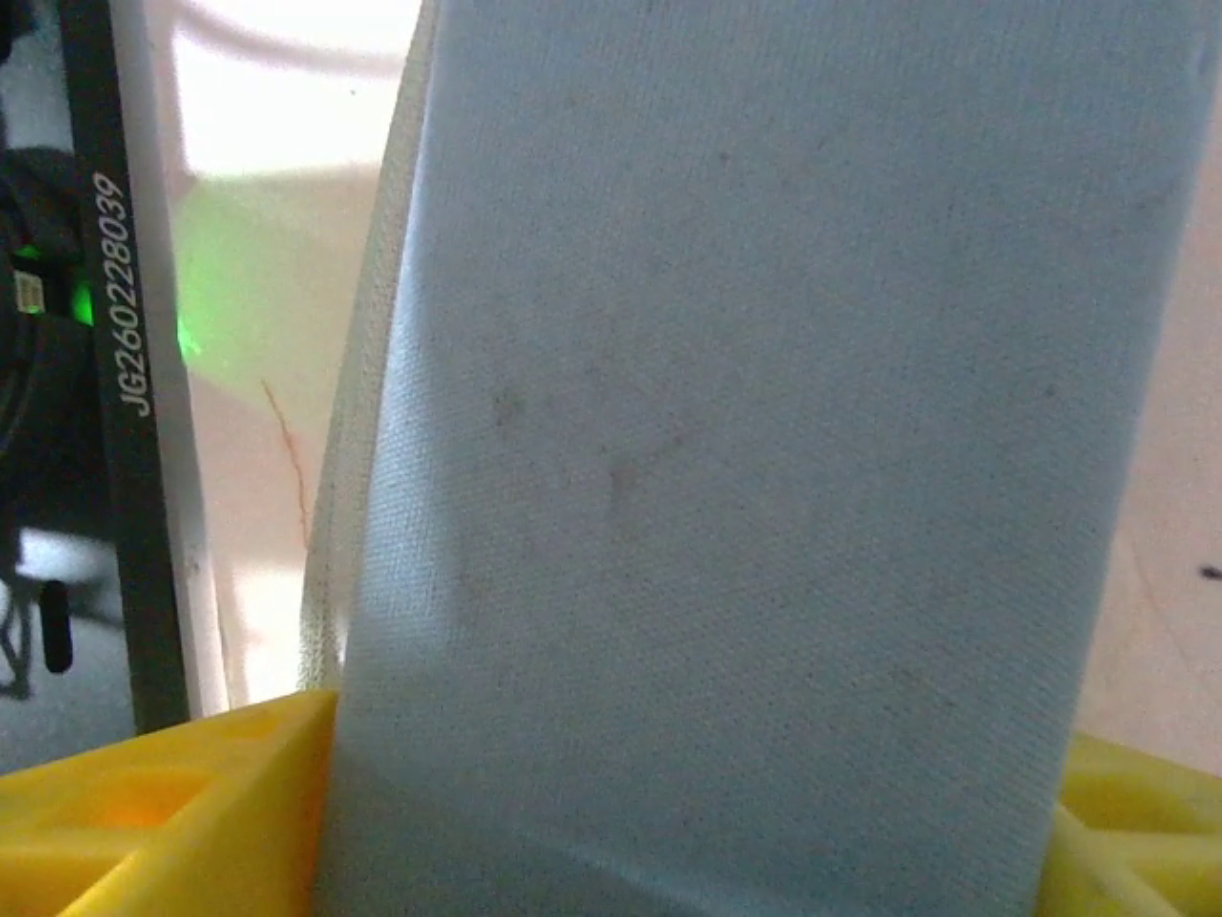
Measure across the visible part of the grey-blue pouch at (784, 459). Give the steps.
Real size ≈ 6.3 cm
Endpoints: (380, 403), (1116, 506)
Size in the image = √((1116 − 380)² + (506 − 403)²) = 743 px
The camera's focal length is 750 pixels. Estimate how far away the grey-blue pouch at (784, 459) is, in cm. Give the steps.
Depth = focal length × real size ÷ size in the image = 750 × 6.3 ÷ 743 = 6.4 cm
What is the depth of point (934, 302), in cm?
6.1
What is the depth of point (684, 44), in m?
0.065
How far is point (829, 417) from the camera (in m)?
0.062
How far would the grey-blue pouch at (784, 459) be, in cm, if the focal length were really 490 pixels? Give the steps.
Depth = focal length × real size ÷ size in the image = 490 × 6.3 ÷ 743 = 4.2 cm
